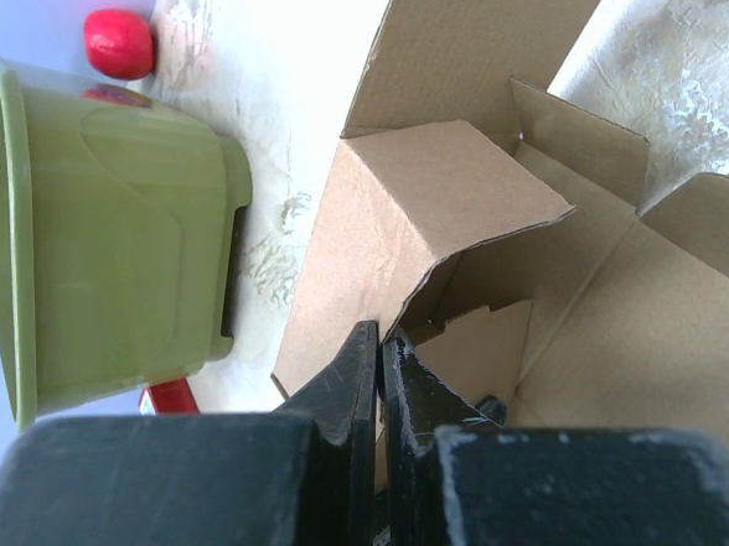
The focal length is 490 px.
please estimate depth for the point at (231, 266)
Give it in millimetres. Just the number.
462
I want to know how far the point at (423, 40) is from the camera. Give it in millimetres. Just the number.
133
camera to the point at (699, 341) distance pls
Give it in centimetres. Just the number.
16.8
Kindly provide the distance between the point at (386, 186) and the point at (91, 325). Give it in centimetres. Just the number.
31.6
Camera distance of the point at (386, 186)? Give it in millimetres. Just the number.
128
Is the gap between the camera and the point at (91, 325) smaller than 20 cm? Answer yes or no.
no
